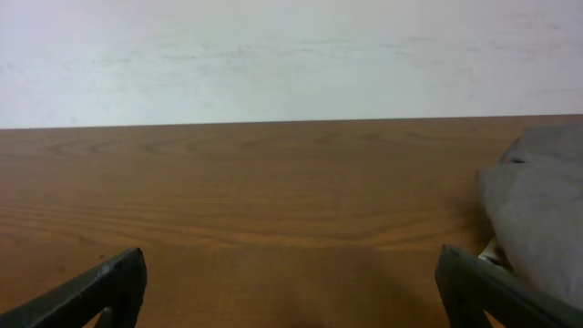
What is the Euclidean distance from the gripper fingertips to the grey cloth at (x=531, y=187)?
Around 23.3 centimetres to the grey cloth at (x=531, y=187).

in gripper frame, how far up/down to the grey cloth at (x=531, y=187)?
Move 4.1 centimetres down.

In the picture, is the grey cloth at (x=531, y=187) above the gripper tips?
Yes.

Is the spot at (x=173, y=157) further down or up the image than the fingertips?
The spot at (x=173, y=157) is further up in the image.

